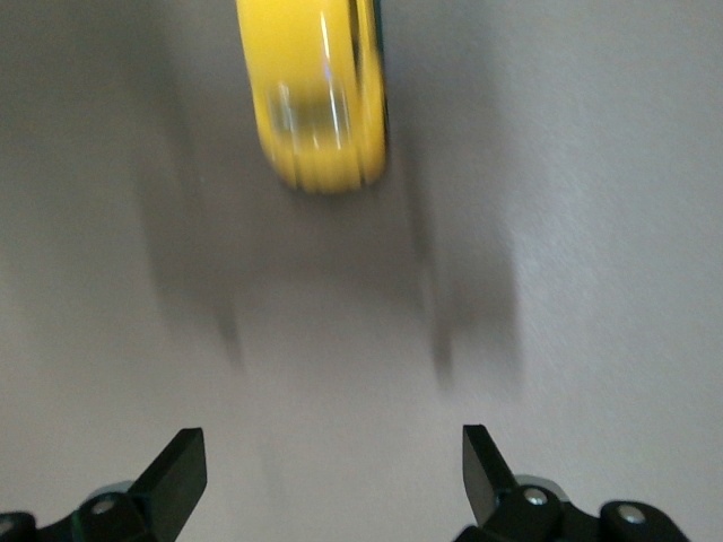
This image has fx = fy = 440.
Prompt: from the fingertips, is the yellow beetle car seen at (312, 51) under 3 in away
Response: no

